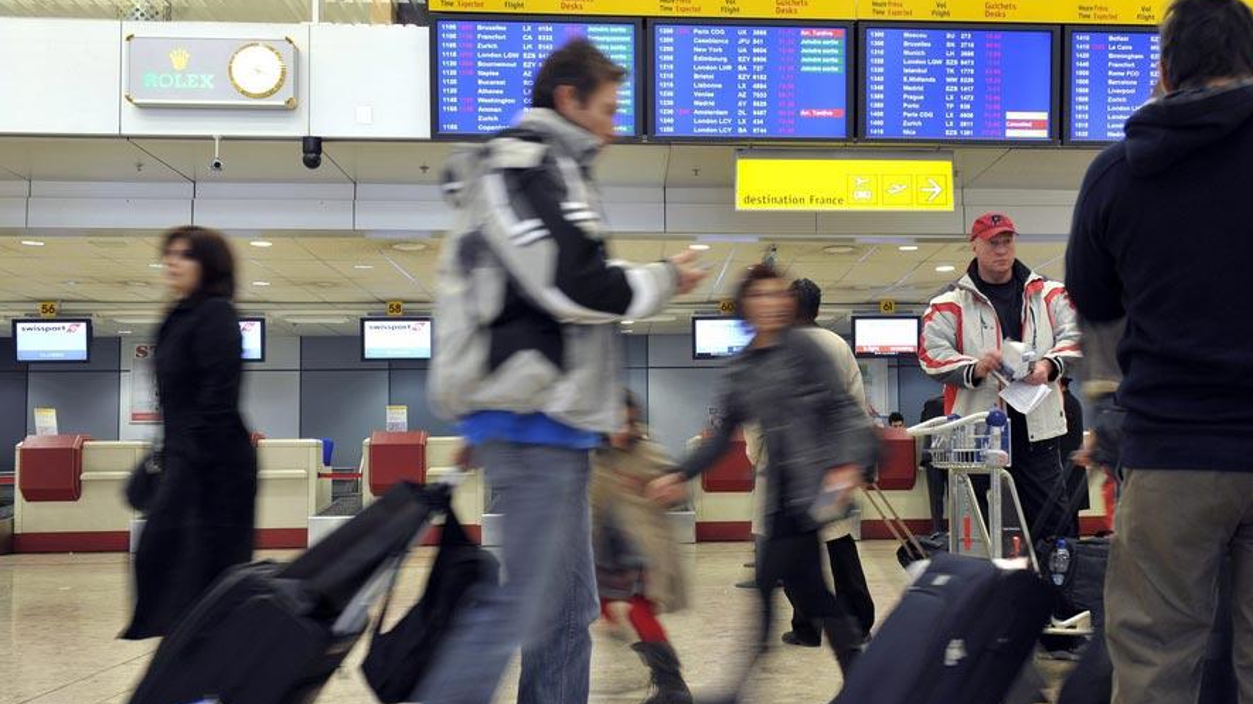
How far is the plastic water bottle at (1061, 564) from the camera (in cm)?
494.9
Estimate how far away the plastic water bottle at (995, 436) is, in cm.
435.2
